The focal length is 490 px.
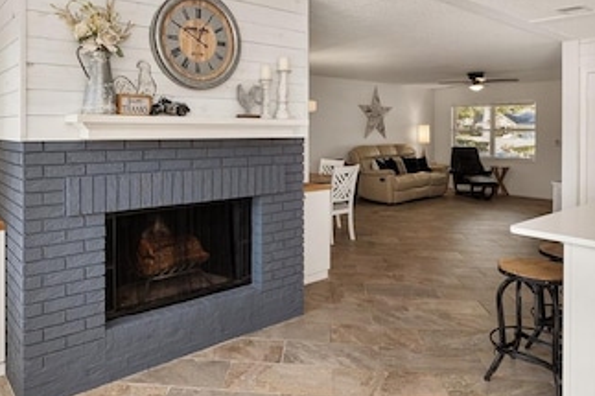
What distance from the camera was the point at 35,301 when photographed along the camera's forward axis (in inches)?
97.3

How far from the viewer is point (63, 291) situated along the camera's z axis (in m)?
2.55

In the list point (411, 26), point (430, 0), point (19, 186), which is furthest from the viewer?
point (411, 26)

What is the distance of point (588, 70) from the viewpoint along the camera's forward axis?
4.98 m

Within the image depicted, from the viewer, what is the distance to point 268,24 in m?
3.26

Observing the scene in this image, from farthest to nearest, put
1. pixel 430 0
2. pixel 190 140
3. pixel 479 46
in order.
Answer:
pixel 479 46 → pixel 430 0 → pixel 190 140

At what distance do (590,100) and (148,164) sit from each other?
4512mm

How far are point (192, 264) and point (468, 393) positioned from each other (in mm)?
1790

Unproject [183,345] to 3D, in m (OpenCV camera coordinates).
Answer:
(-0.68, 0.85, 3.07)

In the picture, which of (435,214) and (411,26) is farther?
(435,214)

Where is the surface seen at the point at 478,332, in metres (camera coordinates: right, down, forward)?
(1.21, 0.87, 3.51)

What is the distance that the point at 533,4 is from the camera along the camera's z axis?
3.63 m

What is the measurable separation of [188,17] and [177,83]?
16.1 inches

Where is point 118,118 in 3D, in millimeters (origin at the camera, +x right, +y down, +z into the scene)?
(-886, -401, 2380)

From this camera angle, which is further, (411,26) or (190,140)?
(411,26)

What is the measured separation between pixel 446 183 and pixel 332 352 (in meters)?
7.63

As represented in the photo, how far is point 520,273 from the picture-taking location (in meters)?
2.74

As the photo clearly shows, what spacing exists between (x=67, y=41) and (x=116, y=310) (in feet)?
4.97

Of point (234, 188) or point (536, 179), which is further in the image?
point (536, 179)

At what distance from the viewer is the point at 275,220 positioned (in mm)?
3462

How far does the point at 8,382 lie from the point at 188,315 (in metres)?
0.99

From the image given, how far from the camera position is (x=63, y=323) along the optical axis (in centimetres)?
257

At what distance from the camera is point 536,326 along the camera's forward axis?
3.04 metres
